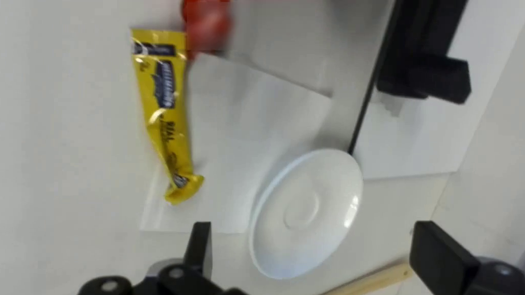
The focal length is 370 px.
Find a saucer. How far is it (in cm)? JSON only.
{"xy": [306, 213], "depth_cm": 33.1}
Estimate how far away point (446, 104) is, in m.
0.369
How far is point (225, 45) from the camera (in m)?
0.212
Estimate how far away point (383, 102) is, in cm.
31.6
